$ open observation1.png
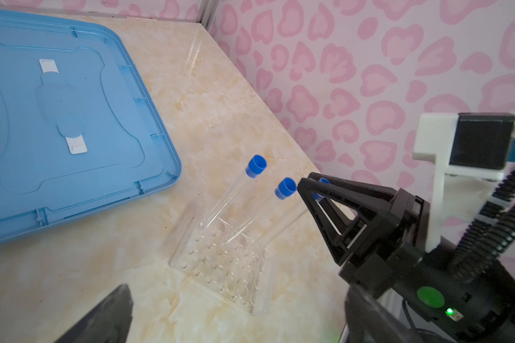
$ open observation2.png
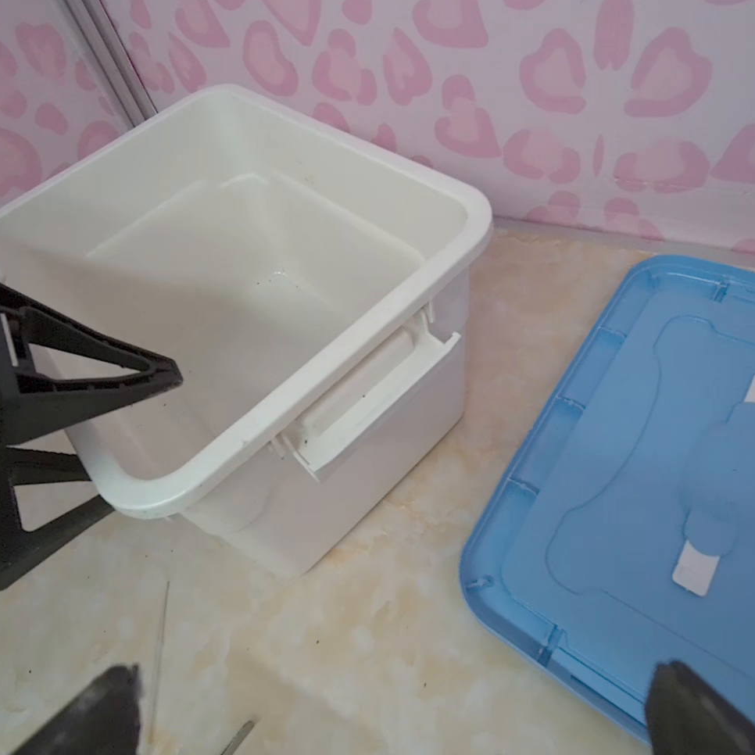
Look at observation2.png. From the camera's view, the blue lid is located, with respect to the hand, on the right.
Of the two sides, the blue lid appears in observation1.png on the left.
